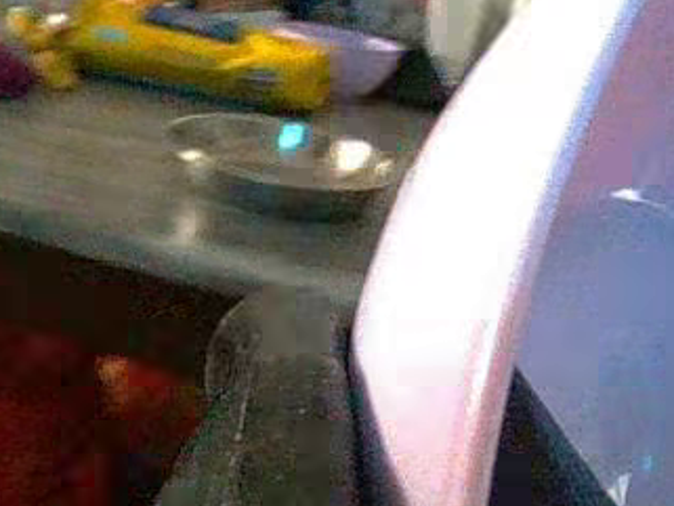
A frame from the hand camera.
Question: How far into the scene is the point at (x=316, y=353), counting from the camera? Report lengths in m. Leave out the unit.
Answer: 0.076

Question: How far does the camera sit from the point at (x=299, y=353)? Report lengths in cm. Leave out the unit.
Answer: 7.6

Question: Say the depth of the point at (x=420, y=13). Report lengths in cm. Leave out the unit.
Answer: 99.5

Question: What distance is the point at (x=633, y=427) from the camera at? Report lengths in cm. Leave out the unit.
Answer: 13.3

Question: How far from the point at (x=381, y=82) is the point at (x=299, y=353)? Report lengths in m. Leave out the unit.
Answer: 0.871

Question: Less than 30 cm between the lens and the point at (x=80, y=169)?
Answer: nope

